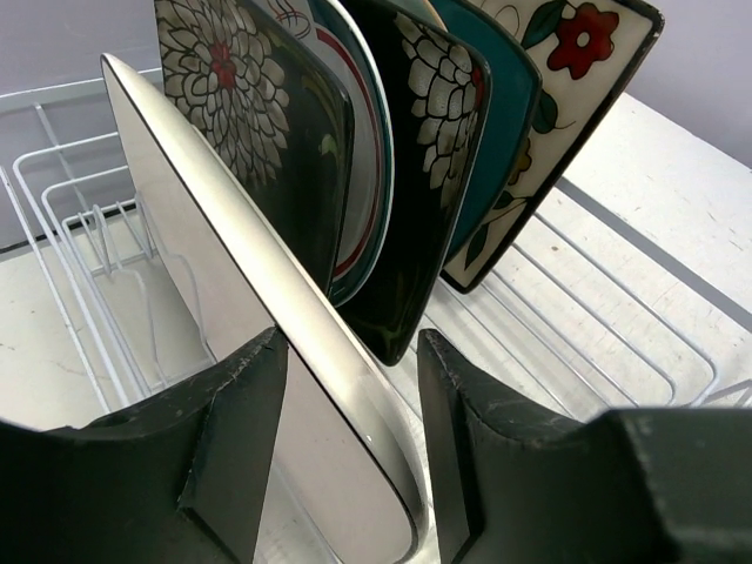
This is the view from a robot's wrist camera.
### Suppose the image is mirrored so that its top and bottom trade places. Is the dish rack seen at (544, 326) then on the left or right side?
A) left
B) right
B) right

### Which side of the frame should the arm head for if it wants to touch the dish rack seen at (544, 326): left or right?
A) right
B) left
A) right

